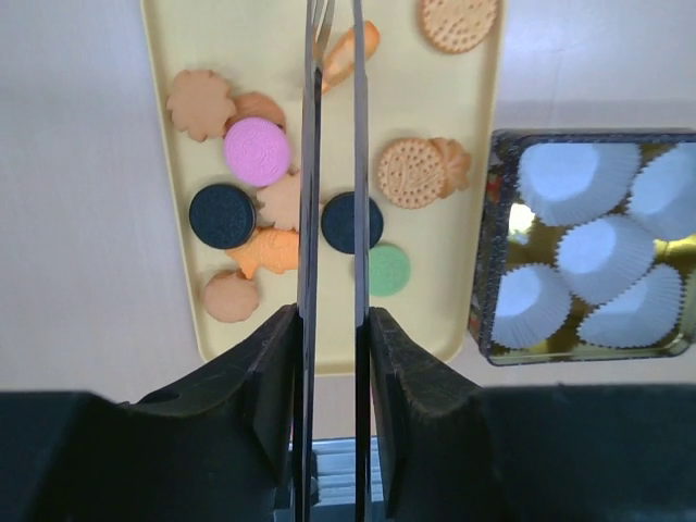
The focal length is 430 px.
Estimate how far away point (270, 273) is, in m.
0.331
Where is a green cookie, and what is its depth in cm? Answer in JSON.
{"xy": [386, 271], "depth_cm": 33.2}
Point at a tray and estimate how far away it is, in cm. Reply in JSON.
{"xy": [186, 45], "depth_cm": 26.4}
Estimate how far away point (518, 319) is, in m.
0.348
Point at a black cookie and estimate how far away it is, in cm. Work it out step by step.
Location: (223, 213)
Edge pixels: (189, 216), (256, 216)
Span in the image = 256 − 189 = 67 px
True span ≈ 4.7 cm
Depth = focal length × true span / span in the image = 430 × 4.7 / 67 = 30.2 cm
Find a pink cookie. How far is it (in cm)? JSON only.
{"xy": [258, 150], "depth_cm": 27.7}
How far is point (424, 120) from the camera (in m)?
0.295
